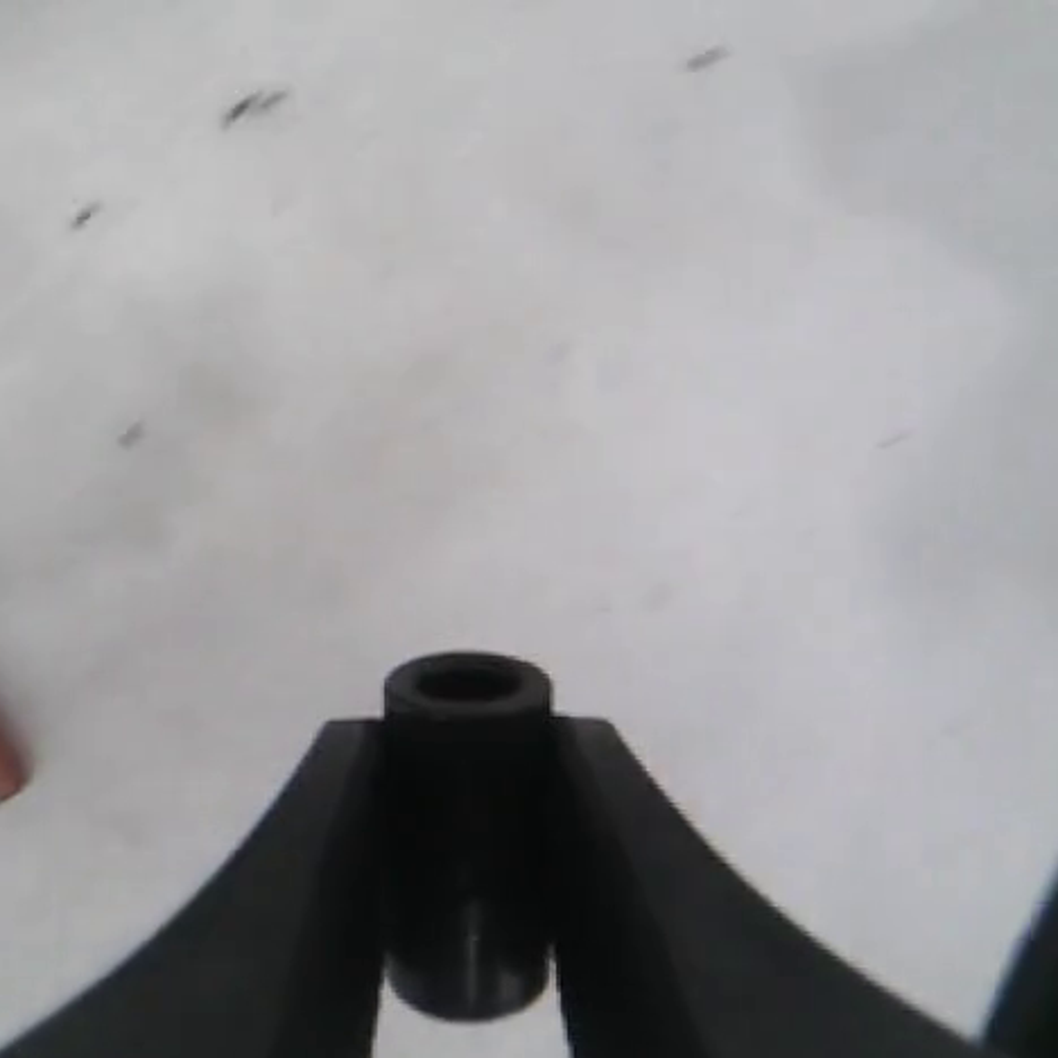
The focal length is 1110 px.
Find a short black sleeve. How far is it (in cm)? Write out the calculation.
Location: (466, 871)
Edge pixels: (466, 652), (466, 1020)
Apparent size = 1020 - 652 = 368 px
Real size: about 3.4 cm
Distance = focal length * real size / apparent size = 1110 * 3.4 / 368 = 10.3 cm
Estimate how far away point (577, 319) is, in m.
0.256
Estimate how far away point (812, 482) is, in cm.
29.4
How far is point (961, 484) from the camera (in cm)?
32.3
